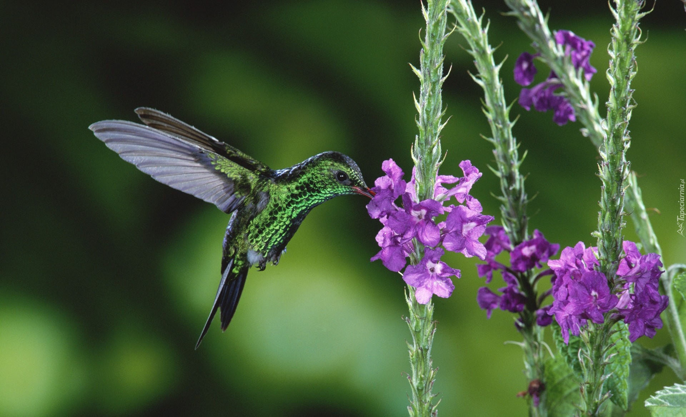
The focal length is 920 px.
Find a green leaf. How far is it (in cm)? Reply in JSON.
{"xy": [619, 365], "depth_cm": 31.4}
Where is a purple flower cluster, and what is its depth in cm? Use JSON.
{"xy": [427, 226], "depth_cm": 26.8}
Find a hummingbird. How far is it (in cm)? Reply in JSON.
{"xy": [232, 191], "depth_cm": 32.1}
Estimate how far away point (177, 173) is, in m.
0.31
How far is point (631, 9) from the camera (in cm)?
28.1
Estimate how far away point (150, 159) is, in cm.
30.9
